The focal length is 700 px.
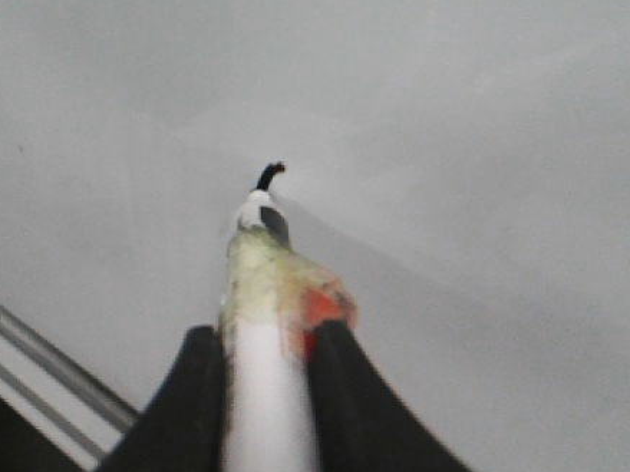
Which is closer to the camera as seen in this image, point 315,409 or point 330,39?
point 315,409

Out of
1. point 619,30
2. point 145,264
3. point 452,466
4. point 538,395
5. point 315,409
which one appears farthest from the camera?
point 145,264

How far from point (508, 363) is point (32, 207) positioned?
0.205 m

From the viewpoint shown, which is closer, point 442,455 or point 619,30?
point 442,455

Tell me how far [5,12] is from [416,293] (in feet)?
0.550

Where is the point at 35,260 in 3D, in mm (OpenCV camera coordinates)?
(-129, 11, 319)

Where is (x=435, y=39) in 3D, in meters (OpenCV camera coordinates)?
(0.025, -0.041, 0.148)

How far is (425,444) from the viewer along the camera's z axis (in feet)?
0.266

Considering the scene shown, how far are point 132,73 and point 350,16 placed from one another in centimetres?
8.3

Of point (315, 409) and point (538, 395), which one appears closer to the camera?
point (315, 409)

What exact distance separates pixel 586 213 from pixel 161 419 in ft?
0.332

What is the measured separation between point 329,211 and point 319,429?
0.103 m

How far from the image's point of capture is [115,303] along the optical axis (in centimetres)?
29.2

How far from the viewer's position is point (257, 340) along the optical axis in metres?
0.112

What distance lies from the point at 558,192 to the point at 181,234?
0.426 feet

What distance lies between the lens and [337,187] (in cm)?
18.4

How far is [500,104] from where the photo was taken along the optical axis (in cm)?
14.7

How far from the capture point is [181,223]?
0.234 metres

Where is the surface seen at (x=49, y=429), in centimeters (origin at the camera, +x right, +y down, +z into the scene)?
(-16.7, 12.1, 44.4)

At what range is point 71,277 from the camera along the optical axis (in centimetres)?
30.4

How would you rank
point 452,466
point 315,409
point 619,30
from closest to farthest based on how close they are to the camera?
point 452,466, point 315,409, point 619,30

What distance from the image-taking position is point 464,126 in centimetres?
15.4

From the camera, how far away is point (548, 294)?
6.46 inches
